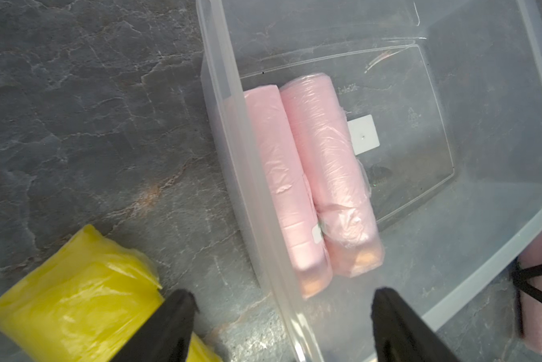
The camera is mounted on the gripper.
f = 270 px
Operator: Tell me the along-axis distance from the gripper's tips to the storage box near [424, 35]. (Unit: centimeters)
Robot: Around 26.8 cm
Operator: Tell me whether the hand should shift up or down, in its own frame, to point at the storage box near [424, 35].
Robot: Up
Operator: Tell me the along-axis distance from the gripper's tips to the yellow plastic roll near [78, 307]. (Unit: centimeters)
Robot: Around 1.7 cm
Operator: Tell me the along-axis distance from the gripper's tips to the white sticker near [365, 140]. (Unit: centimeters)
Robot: Around 17.5 cm
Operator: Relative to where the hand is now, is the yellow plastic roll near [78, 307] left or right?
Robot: Left
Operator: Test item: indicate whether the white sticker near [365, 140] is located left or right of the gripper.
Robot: Right
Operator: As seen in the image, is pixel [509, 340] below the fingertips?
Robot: Yes
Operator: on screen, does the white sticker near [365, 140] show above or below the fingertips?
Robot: Above
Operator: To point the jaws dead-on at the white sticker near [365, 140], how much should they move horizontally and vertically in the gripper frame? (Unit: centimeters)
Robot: Right by 8.4 cm / down by 2.3 cm
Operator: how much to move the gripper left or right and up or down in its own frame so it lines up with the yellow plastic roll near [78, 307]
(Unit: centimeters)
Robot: Left by 9.0 cm / down by 2.6 cm
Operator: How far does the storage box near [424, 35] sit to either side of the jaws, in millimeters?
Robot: Right by 167 mm
